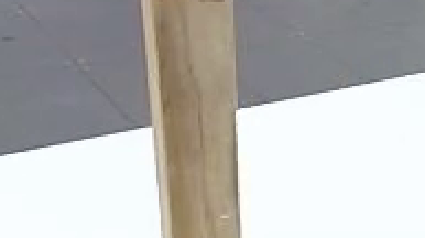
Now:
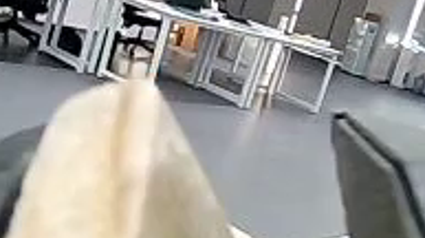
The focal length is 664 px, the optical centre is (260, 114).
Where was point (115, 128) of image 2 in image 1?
moved
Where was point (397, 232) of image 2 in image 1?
on the gripper
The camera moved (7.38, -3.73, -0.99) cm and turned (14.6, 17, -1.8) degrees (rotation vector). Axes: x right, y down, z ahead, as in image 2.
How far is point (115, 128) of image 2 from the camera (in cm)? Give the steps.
In image 1: it moved, so can't triangulate
Estimated depth: about 7.1 cm
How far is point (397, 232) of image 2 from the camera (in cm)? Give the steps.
In image 1: it moves with the camera, so can't triangulate
Estimated depth: about 6.9 cm
